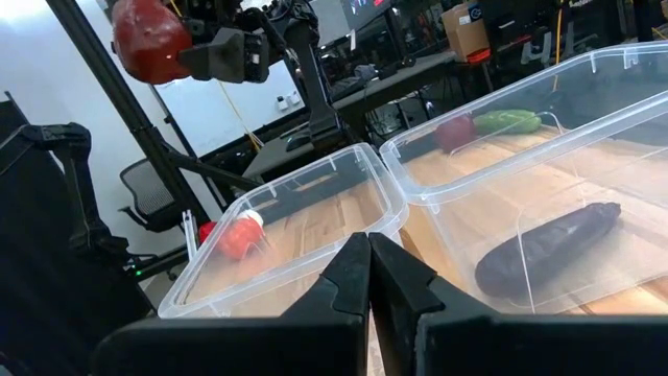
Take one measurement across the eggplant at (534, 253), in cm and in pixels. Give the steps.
Actual size ≈ 9.4 cm
Endpoints: (488, 294), (594, 203)
Size in the image = sqrt((594 - 488)^2 + (294 - 203)^2) = 140 px
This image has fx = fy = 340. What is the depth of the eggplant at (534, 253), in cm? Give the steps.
Distance = focal length * actual size / size in the image = 340 * 9.4 / 140 = 22.8 cm
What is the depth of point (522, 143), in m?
0.374
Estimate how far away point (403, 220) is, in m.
0.214
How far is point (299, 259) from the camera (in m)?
0.210
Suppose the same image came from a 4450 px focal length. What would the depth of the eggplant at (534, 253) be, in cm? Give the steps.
Distance = focal length * actual size / size in the image = 4450 * 9.4 / 140 = 298.8 cm
